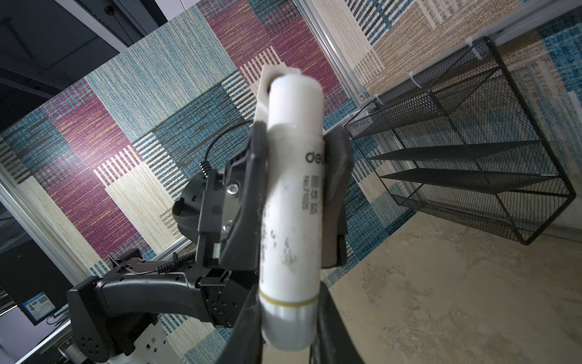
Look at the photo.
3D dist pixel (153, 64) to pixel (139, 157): 27.1 cm
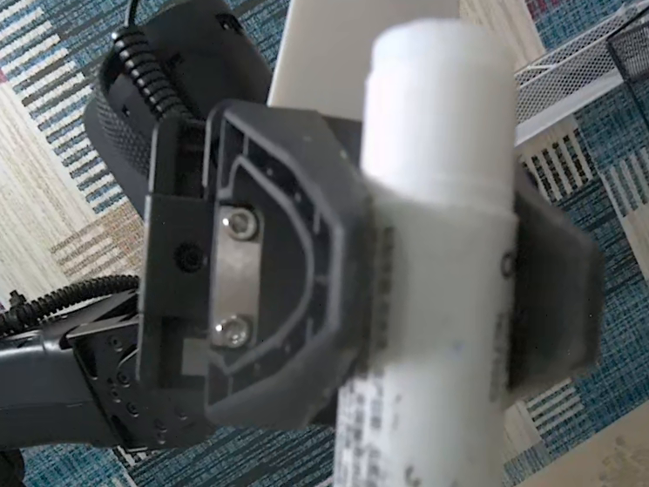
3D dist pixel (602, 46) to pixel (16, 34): 62.4 cm
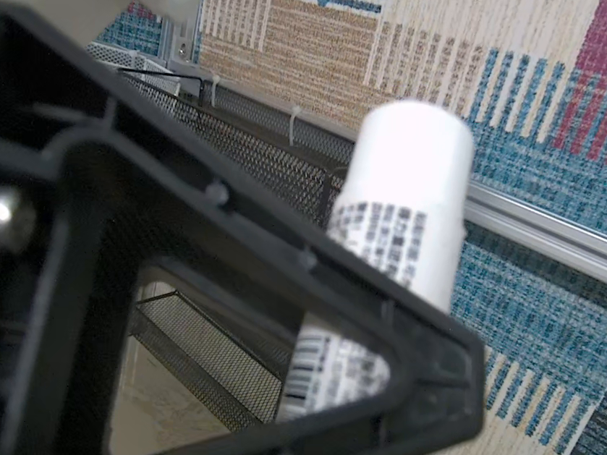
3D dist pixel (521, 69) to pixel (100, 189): 46.2 cm
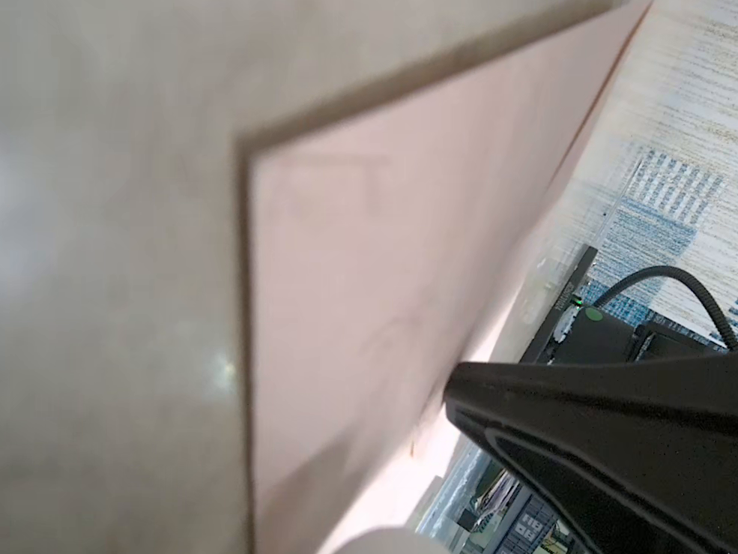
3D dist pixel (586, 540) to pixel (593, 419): 4.3 cm
